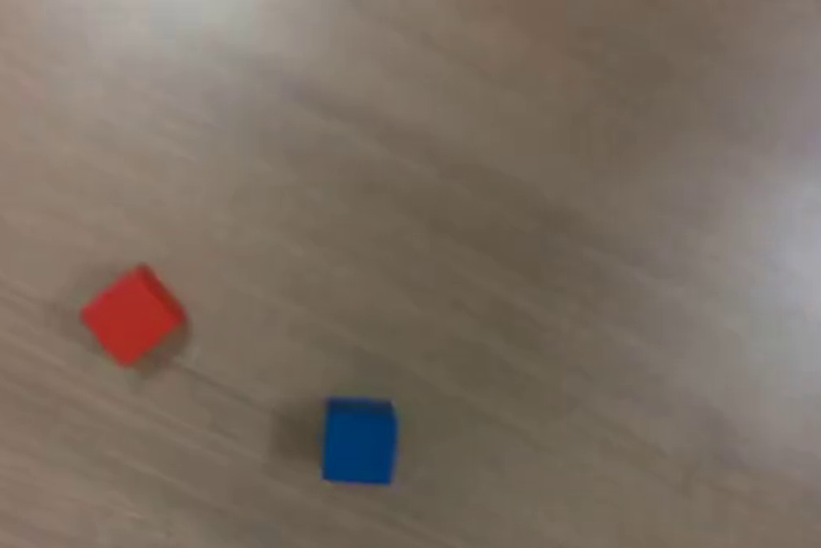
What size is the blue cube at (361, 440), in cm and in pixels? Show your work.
Actual size: about 2.5 cm
Edges: (324, 438), (396, 443)
Apparent size = sqrt((396 - 324)^2 + (443 - 438)^2) = 72 px
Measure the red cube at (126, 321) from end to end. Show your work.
Actual size: about 3.0 cm
Edges: (101, 341), (166, 290)
Apparent size = sqrt((166 - 101)^2 + (341 - 290)^2) = 83 px
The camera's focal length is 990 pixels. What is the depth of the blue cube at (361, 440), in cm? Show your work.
Distance from the camera = focal length * actual size / apparent size = 990 * 2.5 / 72 = 34.4 cm
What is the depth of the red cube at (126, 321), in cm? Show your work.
Distance from the camera = focal length * actual size / apparent size = 990 * 3.0 / 83 = 35.8 cm
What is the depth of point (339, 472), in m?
0.351
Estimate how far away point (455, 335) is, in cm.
37.1
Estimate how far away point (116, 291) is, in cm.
33.9
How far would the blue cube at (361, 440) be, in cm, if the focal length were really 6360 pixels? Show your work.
Distance from the camera = focal length * actual size / apparent size = 6360 * 2.5 / 72 = 220.8 cm
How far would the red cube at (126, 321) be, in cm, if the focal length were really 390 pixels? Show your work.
Distance from the camera = focal length * actual size / apparent size = 390 * 3.0 / 83 = 14.1 cm
